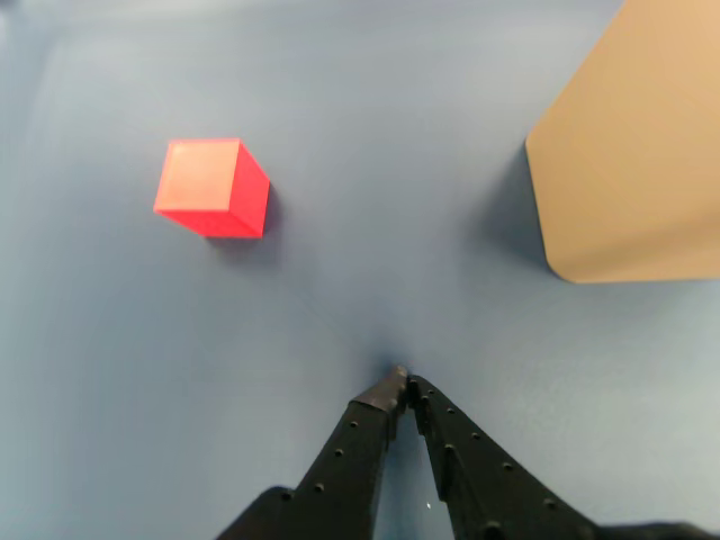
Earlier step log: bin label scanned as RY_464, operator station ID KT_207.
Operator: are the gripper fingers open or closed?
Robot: The gripper is closed, with its fingertips together.
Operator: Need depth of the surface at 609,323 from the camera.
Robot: Around 0.138 m.
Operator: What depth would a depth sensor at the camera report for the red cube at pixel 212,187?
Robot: Around 0.136 m.
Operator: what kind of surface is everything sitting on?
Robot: A smooth, plain blue-grey surface
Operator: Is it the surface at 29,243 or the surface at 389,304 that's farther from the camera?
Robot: The surface at 29,243.
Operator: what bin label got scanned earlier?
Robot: The scanned bin label was RY_464.
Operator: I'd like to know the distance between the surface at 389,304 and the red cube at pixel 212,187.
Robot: Around 0.108 m.
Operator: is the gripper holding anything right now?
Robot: No, the gripper isn't holding anything.
